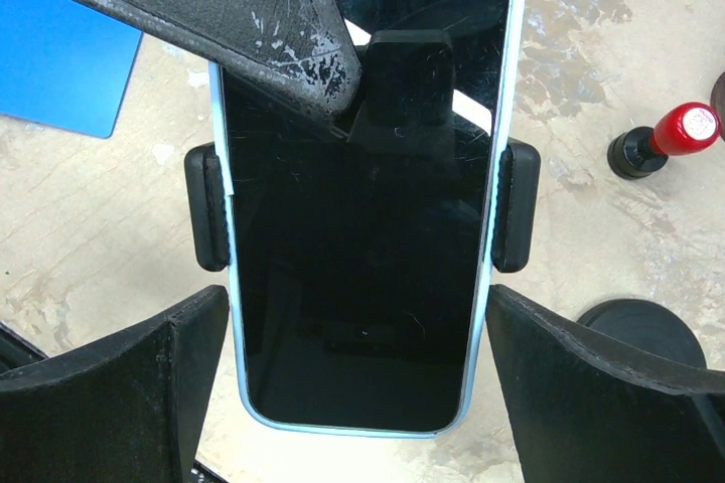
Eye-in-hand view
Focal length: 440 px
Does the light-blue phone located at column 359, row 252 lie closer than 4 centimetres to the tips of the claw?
Yes.

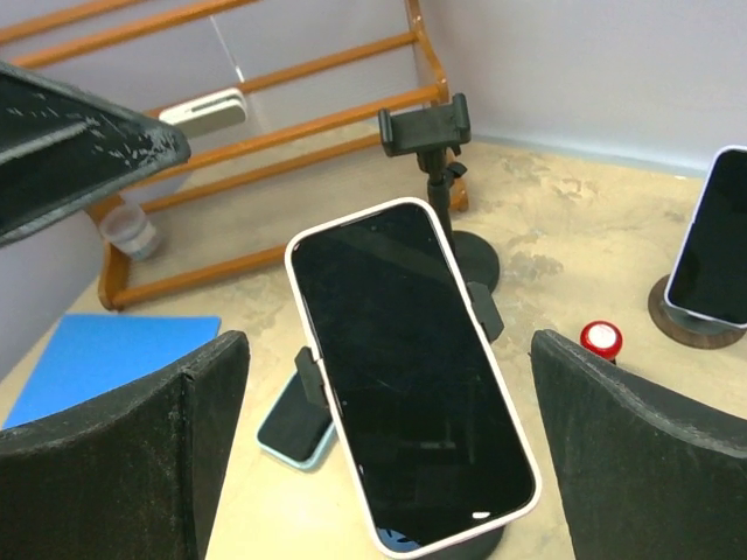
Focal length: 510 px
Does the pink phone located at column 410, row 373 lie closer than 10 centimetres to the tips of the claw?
Yes.

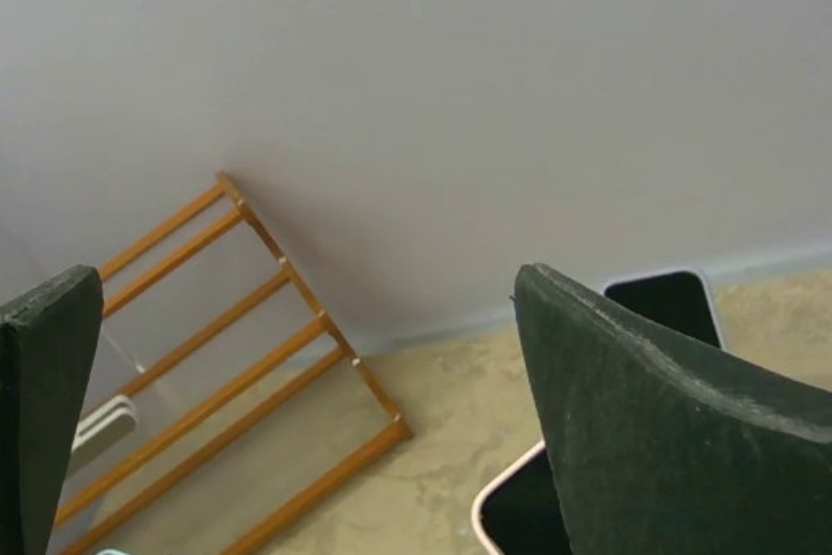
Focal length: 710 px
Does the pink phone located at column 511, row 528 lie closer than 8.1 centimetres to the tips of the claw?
No.

